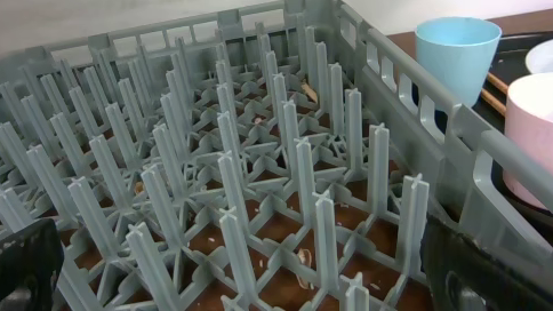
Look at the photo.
What's the range from the camera to the pinkish cup seen at (538, 93)?
27.6 cm
my fingertips and the blue cup seen at (440, 54): how far apart?
34.4 cm
Looking down from my wrist, is the pinkish cup seen at (538, 93) off to my left? Write 1 for yes and 0 for no.
0
